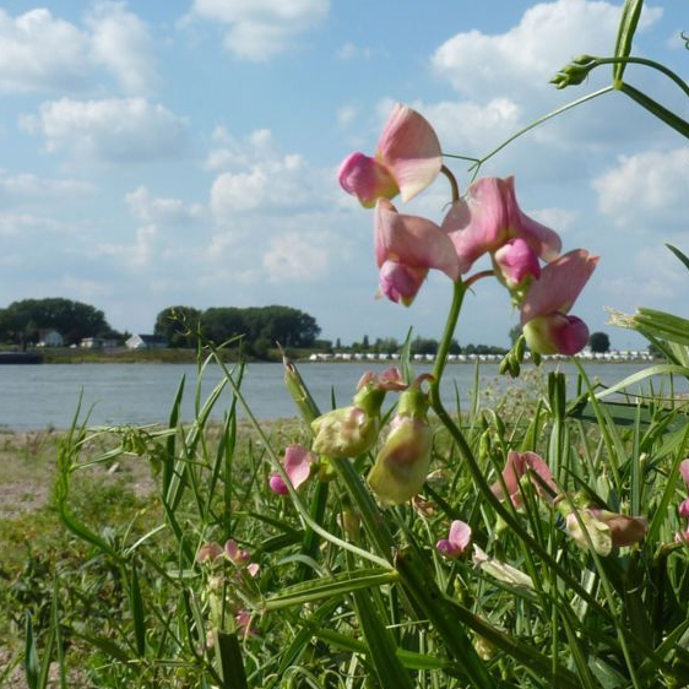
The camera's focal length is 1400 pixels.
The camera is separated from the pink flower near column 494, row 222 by 23cm.
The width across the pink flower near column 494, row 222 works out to 2cm.
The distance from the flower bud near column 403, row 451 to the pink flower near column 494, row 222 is 4cm.
